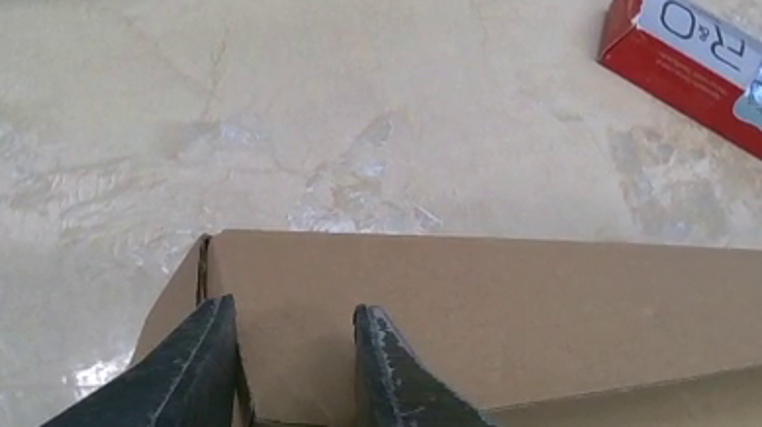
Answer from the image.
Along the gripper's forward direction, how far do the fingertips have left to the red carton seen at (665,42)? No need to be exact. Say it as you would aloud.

Twenty-nine centimetres.

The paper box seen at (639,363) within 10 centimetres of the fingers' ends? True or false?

True.

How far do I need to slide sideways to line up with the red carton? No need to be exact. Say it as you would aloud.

Right by twenty-one centimetres.

